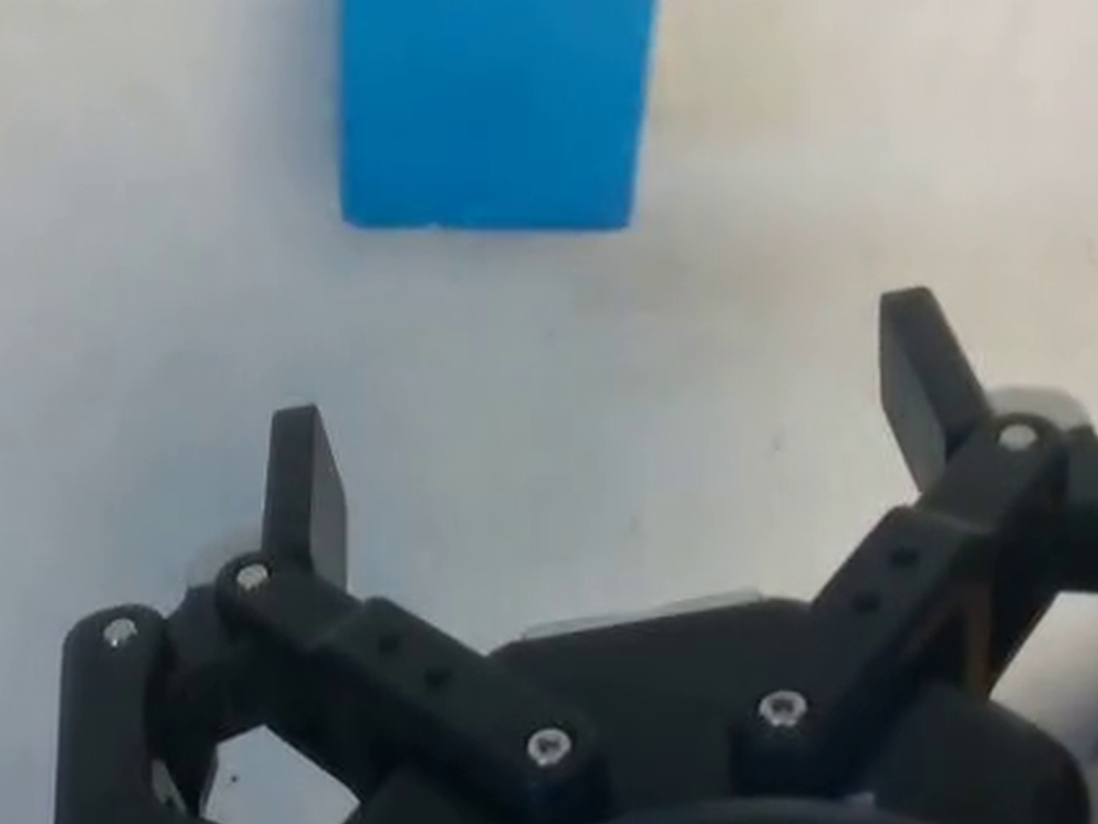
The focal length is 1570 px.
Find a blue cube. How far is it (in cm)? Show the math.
Position in the image: (495, 68)
Endpoints: (343, 91), (643, 91)
Span in the image = 643 − 343 = 300 px
Actual span ≈ 4.7 cm
Depth = focal length × actual span / span in the image = 1570 × 4.7 / 300 = 24.6 cm
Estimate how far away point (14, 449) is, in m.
0.358
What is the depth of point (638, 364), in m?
0.338
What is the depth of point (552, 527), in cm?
36.5
